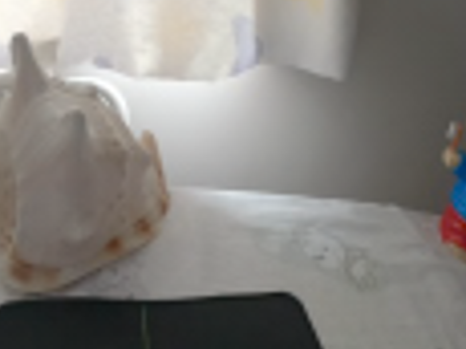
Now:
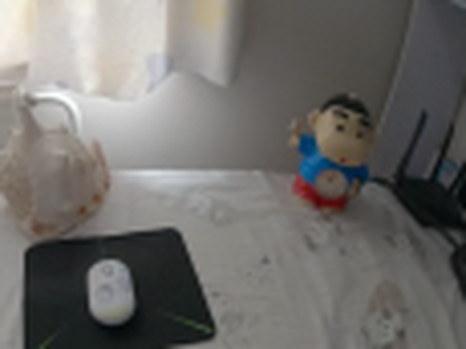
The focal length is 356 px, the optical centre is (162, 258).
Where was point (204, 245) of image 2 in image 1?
[346, 329]
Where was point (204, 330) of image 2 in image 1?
out of view
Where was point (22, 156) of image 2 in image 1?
[7, 127]
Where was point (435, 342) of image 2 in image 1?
out of view
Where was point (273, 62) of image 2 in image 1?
[388, 64]
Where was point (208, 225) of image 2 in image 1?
[345, 288]
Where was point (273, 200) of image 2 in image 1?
[425, 250]
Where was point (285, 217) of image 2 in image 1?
[447, 277]
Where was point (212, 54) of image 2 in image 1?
[320, 34]
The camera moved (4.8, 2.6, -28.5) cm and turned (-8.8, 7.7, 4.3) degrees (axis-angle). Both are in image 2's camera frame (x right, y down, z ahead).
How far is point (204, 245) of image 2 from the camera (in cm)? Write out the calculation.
Same point in image 1: (346, 329)
Lens distortion: too large to triangulate
Depth ~ 56.4 cm
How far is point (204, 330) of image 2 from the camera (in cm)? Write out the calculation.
Same point in image 1: out of view, so can't triangulate
Depth ~ 46.0 cm
